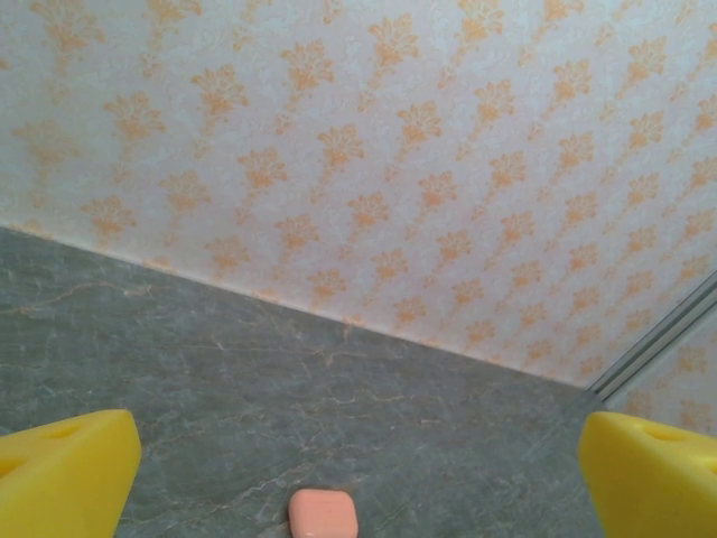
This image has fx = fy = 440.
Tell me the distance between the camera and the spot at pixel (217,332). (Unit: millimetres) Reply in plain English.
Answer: The depth is 500 mm.
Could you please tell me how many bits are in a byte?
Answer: Eight bits.
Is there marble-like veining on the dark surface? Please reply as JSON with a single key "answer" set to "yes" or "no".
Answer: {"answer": "yes"}
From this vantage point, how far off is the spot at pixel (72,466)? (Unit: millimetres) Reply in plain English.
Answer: Estimated at 73 mm.
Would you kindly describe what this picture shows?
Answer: A small pink rounded object lies on a dark grey-green marbled surface between two yellow gripper fingers, with pale floral wallpaper behind.
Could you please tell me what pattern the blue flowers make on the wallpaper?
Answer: The flowers are orange, in repeating diagonal rows.
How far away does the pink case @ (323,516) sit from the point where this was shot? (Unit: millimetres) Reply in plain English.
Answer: Somewhere near 363 mm.
